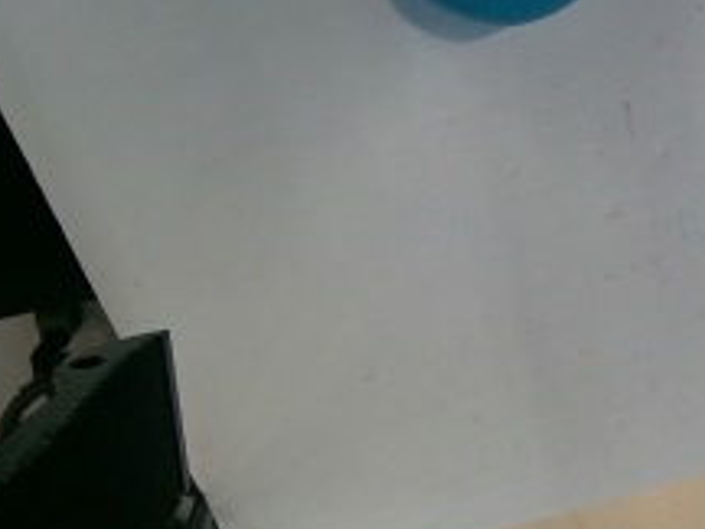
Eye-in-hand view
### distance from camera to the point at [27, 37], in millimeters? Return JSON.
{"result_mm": 293}

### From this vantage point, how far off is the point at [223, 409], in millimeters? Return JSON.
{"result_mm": 336}

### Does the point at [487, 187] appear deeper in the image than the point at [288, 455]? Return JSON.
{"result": false}

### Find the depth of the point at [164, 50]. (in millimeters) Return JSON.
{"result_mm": 290}

